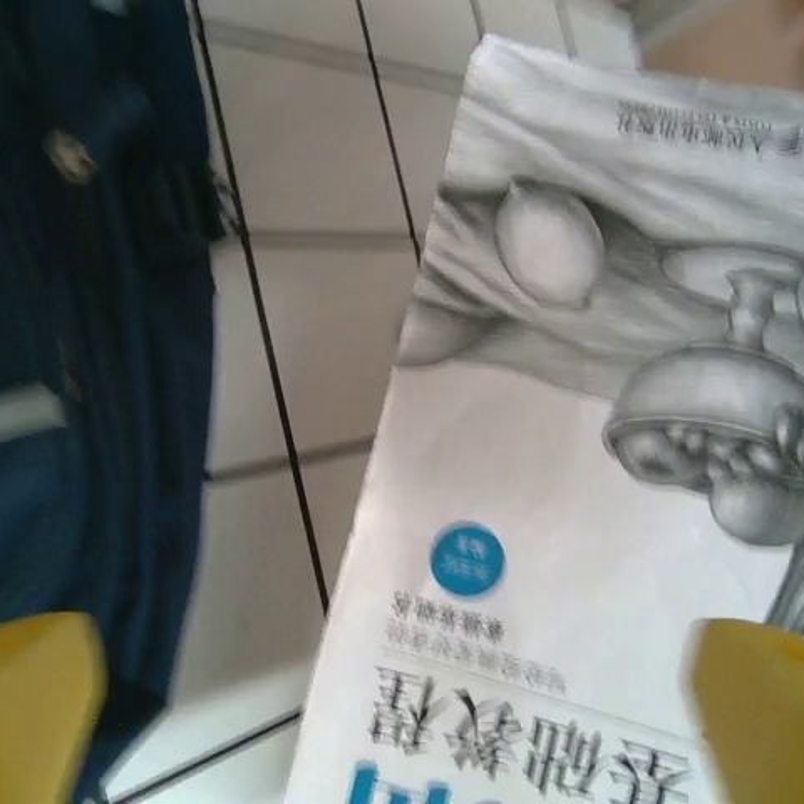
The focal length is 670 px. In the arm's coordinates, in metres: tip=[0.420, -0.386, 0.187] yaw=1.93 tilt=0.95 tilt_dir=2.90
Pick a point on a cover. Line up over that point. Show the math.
Cover: pixel (664, 309)
Going straight down, the gripper lands at: (118, 618)
Offset right in the image ≈ 0.079 m
Offset up in the image ≈ 0.072 m
Image right, in the arm's axes = (cos(yaw), sin(yaw)) = (cos(1.93), sin(1.93)) = (-0.352, 0.936)
Image up, in the arm's axes = (-sin(yaw), cos(yaw)) = (-0.936, -0.352)
Move = offset right * image right + offset up * image up = 0.079 * (-0.352, 0.936) + 0.072 * (-0.936, -0.352) = (-0.095, 0.049) m
Target = tip + move = (0.420, -0.386) + (-0.095, 0.049) = (0.325, -0.337) m
Distance to move = sqrt((-0.095)^2 + 0.049^2) = 0.107 m
Lined up already (within 0.02 m)? 0.107 >= 0.02, so no
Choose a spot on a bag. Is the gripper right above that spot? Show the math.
Bag: pixel (36, 225)
Going straight down, the gripper lands at: (118, 618)
Offset right in the image ≈ -0.036 m
Offset up in the image ≈ 0.114 m
Image right, in the arm's axes = (cos(yaw), sin(yaw)) = (cos(1.93), sin(1.93)) = (-0.352, 0.936)
Image up, in the arm's axes = (-sin(yaw), cos(yaw)) = (-0.936, -0.352)
Move = offset right * image right + offset up * image up = -0.036 * (-0.352, 0.936) + 0.114 * (-0.936, -0.352) = (-0.094, -0.074) m
Target = tip + move = (0.420, -0.386) + (-0.094, -0.074) = (0.326, -0.460) m
Distance to move = sqrt((-0.094)^2 + (-0.074)^2) = 0.120 m
Lined up (within 0.02 m)? 0.120 >= 0.02, so no
